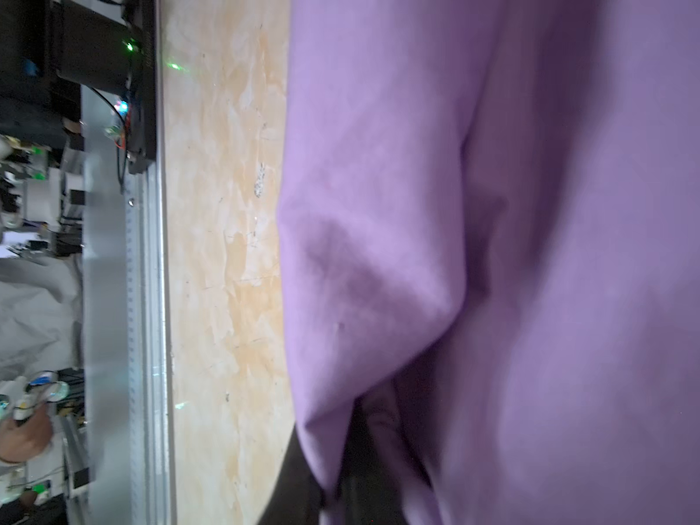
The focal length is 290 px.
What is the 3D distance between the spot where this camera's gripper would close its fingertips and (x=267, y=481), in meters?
0.089

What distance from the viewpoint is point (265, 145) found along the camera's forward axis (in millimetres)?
152

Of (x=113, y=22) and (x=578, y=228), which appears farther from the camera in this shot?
(x=113, y=22)

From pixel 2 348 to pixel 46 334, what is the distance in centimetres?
9.0

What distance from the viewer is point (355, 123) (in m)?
0.058

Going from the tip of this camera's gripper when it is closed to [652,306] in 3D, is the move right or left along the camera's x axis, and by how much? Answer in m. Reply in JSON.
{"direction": "right", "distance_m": 0.062}

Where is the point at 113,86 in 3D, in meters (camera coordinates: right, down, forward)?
(-0.233, -0.161, 0.268)

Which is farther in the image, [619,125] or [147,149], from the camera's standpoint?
[147,149]

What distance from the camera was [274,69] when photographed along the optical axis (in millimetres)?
147

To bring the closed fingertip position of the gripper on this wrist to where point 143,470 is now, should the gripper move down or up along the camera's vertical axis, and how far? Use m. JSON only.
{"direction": "down", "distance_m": 0.158}

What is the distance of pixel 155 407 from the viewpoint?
0.889 ft

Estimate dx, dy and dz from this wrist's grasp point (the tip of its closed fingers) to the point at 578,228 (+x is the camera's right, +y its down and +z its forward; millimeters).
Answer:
(54, -56, -31)

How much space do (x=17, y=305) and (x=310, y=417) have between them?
1.161m

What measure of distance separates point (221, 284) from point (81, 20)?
263mm

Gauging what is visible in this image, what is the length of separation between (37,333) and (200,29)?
1052 mm

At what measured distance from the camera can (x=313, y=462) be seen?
0.061 metres

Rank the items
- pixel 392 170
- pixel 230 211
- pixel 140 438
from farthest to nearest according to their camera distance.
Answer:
pixel 140 438 → pixel 230 211 → pixel 392 170

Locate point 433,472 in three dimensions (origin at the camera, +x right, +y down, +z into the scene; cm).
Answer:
(2.3, 5.5, 8.6)

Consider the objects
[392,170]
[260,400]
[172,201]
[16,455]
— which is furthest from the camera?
[16,455]

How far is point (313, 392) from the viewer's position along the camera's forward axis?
0.224 ft

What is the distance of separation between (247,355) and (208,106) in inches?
6.34

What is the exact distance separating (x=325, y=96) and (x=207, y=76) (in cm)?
19.1

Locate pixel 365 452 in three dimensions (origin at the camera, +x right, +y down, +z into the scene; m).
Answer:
(0.003, 0.042, 0.071)

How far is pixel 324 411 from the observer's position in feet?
0.223

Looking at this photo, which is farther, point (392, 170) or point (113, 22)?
point (113, 22)

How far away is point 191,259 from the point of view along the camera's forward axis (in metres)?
0.220

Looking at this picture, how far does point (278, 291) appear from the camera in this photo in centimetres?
14.5
